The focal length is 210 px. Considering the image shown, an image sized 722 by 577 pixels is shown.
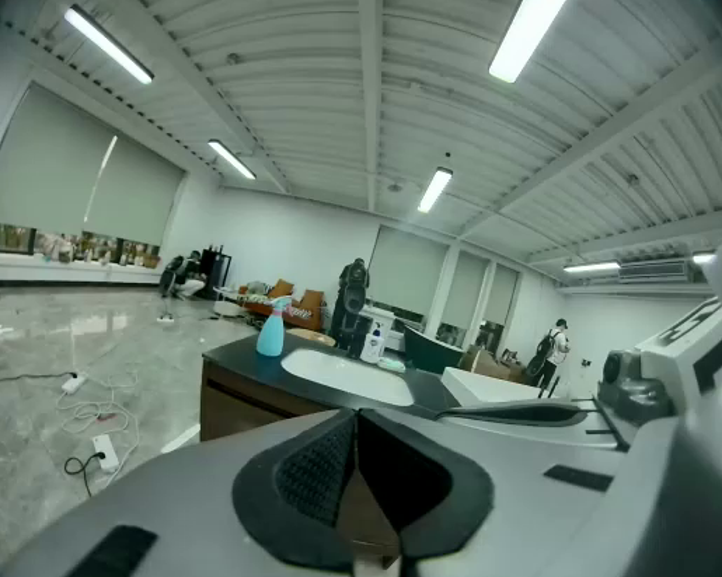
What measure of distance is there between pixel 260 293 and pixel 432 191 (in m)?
3.489

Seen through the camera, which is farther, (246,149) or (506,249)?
(506,249)

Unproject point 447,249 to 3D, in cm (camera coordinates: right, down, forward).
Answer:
(184.4, -83.7, 432.7)

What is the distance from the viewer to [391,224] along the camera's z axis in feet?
14.225

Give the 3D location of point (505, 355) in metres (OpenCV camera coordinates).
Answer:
(3.153, 1.398, 3.965)

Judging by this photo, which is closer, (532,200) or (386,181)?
(532,200)

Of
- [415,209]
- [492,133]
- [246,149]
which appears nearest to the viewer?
[492,133]

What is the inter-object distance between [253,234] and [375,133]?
3.449 m

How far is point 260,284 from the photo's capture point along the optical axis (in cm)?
397.4

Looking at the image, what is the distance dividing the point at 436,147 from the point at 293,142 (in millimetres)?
1978

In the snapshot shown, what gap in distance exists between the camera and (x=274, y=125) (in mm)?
2341

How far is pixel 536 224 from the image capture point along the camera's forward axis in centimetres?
278.4

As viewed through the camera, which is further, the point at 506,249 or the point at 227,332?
the point at 506,249

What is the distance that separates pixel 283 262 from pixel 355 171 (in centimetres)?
232.9

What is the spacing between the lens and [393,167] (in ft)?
9.213

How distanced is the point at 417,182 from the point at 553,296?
4.227 metres

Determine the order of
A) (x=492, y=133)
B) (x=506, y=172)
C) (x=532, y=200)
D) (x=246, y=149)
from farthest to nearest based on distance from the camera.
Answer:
(x=246, y=149), (x=532, y=200), (x=506, y=172), (x=492, y=133)

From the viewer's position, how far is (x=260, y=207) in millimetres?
4340

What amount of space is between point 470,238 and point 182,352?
4.953m

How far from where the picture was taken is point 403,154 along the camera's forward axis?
2.468m

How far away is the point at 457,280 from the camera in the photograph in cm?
429.8

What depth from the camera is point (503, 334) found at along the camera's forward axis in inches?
165.19

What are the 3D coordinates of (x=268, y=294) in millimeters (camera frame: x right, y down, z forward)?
(-1856, 110, 4031)
